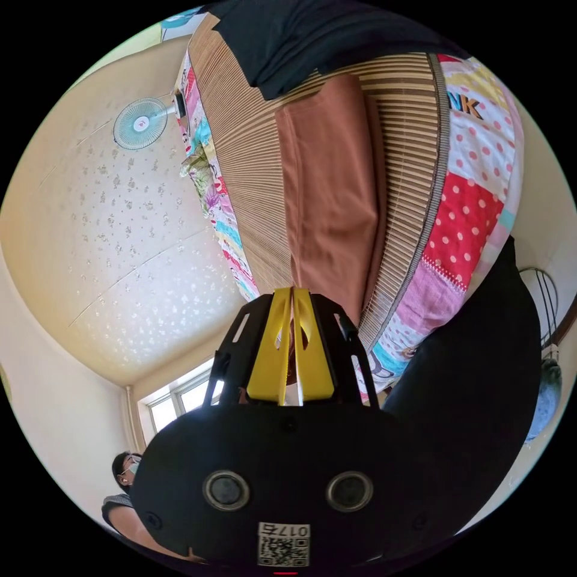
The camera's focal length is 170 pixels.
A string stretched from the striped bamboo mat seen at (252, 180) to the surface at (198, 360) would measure 194.5 cm.
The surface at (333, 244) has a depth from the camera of 25.9 cm.
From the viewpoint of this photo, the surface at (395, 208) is 14.5 cm away.
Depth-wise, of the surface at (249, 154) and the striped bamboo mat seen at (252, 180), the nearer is the surface at (249, 154).
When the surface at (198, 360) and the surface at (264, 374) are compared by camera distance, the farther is the surface at (198, 360).
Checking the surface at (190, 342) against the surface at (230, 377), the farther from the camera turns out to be the surface at (190, 342).
